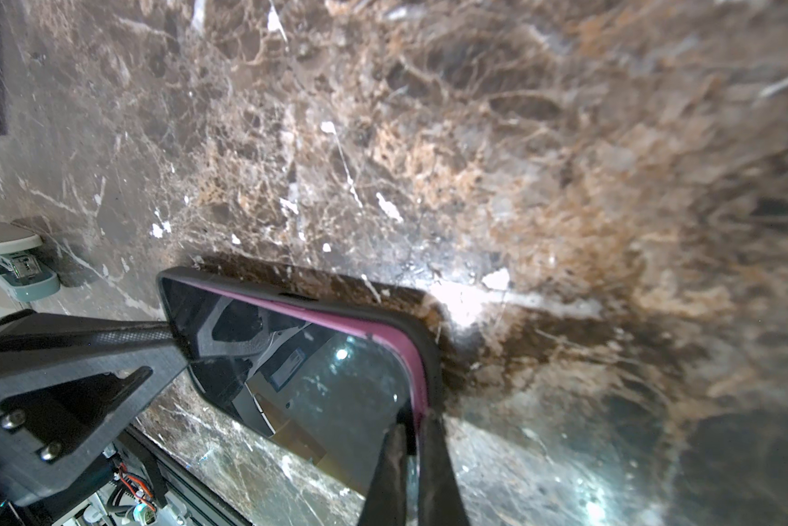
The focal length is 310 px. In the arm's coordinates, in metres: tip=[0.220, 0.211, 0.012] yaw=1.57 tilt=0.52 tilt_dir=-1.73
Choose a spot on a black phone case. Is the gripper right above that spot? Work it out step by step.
Black phone case: pixel (431, 355)
Going straight down, the gripper lands at: (429, 402)
Offset right in the image ≈ 0.002 m
Offset up in the image ≈ 0.023 m
Image right, in the arm's axes = (cos(yaw), sin(yaw)) = (cos(1.57), sin(1.57)) = (0.001, 1.000)
Image up, in the arm's axes = (-sin(yaw), cos(yaw)) = (-1.000, 0.001)
Move = offset right × image right + offset up × image up = 0.002 × (0.001, 1.000) + 0.023 × (-1.000, 0.001) = (-0.023, 0.002) m
Target = tip + move = (0.220, 0.211) + (-0.023, 0.002) = (0.197, 0.213) m
Length of the move = √((-0.023)² + 0.002²) = 0.023 m
Lined up (within 0.02 m)? 0.023 ≥ 0.02, so no
